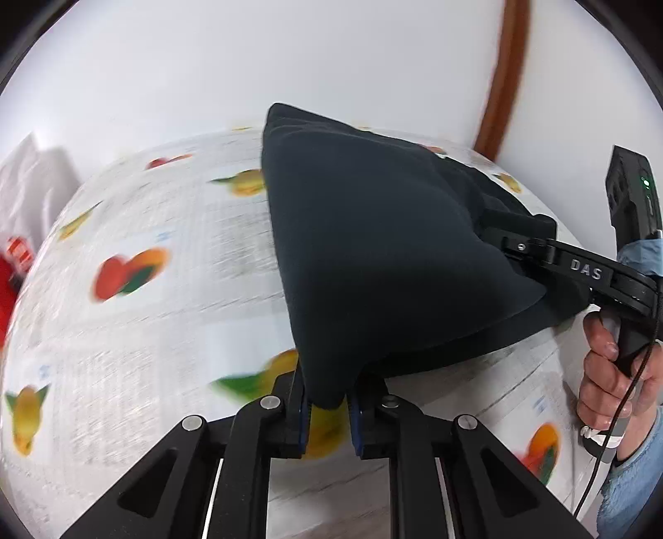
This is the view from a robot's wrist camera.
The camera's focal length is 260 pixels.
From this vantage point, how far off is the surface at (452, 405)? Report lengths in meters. 0.121
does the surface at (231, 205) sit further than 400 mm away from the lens No.
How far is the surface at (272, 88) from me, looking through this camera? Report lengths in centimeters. 35.0
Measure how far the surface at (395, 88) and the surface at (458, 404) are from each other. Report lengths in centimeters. 55.8
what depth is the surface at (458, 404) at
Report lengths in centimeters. 12.2
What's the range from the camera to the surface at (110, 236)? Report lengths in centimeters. 18.7
